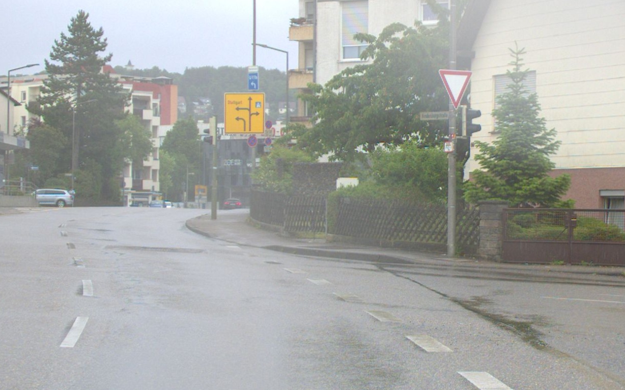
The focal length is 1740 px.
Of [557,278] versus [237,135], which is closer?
[557,278]

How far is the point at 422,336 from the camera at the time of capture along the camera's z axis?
16.6 meters

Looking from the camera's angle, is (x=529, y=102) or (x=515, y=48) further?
(x=515, y=48)

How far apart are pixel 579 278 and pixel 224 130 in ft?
86.2

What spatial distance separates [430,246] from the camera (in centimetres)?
3399

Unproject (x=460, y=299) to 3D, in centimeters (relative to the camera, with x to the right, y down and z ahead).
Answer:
(185, 130, 2170)

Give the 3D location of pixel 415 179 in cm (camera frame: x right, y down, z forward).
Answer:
(222, -33, 3761)

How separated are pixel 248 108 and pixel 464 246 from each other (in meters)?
31.6

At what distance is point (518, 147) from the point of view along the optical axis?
3312 cm

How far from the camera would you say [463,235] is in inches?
1302

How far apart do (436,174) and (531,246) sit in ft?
19.6

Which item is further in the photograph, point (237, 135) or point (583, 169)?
point (237, 135)

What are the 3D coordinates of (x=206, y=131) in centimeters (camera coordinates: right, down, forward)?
(-387, -228, 6367)

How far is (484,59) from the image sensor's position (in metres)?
40.2

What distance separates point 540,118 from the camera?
33235mm

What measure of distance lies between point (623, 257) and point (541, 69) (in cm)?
474

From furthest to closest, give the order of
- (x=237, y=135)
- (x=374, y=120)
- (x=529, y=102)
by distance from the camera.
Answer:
(x=237, y=135), (x=374, y=120), (x=529, y=102)

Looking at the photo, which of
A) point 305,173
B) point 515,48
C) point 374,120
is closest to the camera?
point 515,48

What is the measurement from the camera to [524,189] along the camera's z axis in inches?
1301

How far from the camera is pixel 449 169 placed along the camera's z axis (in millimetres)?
37653

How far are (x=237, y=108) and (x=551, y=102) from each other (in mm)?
30963

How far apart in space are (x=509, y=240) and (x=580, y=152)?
525cm

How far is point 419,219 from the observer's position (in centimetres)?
3450
